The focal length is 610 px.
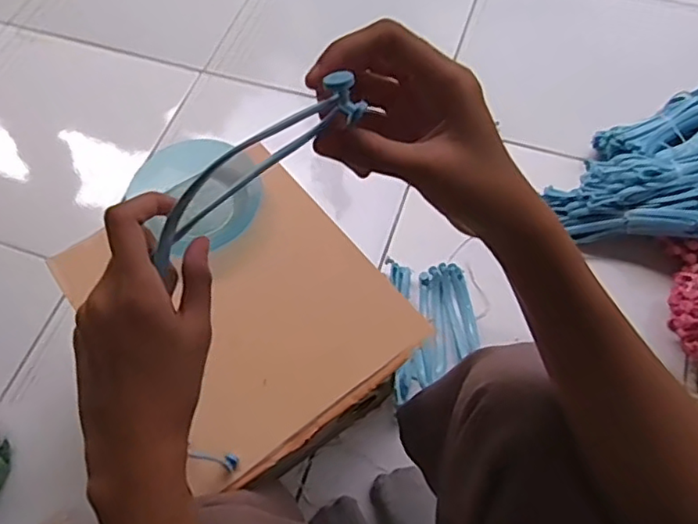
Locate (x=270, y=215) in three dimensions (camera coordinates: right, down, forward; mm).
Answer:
(-76, -44, 565)

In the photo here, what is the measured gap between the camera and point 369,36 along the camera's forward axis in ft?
0.84

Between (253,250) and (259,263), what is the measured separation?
0.043 ft

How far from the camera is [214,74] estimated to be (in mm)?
987

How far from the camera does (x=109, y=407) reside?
0.29 meters

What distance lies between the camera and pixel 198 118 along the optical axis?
97.3 cm

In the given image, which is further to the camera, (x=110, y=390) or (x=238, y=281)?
(x=238, y=281)

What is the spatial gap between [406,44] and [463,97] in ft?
0.11

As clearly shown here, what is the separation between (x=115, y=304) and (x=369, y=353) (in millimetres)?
275

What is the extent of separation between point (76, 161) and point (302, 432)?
77.7 cm

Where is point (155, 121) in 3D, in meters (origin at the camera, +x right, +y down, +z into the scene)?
(-0.347, -0.250, 1.056)

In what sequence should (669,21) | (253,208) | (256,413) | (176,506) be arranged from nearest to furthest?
(176,506) → (256,413) → (253,208) → (669,21)

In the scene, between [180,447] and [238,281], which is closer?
[180,447]

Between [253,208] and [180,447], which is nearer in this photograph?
[180,447]

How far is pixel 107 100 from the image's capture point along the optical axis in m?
1.06

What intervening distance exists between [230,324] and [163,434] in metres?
0.25

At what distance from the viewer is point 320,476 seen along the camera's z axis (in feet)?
2.32

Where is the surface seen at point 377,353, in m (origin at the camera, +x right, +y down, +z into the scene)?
(0.023, 0.077, 0.519)

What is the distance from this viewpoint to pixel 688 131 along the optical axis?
86.6cm

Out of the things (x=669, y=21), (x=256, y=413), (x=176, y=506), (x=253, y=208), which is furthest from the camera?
(x=669, y=21)

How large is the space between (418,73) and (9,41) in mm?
1040

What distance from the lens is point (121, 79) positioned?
40.92 inches

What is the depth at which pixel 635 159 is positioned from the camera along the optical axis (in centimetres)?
80.1
